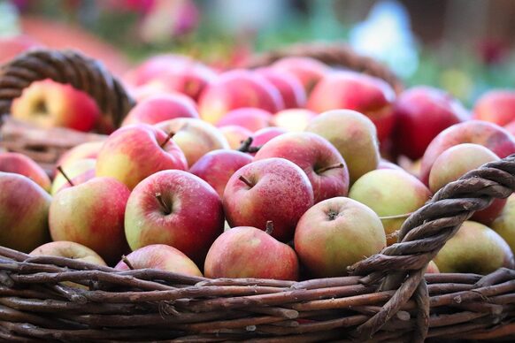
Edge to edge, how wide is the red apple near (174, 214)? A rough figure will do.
7 cm
